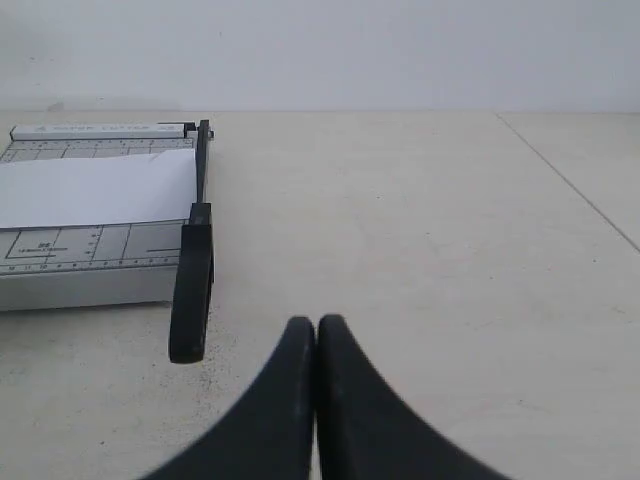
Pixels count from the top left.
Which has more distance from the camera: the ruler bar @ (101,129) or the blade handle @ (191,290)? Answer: the ruler bar
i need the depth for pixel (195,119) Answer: 0.633 metres
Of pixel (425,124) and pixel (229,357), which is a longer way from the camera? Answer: pixel (425,124)
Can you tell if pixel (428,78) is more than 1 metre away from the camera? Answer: no
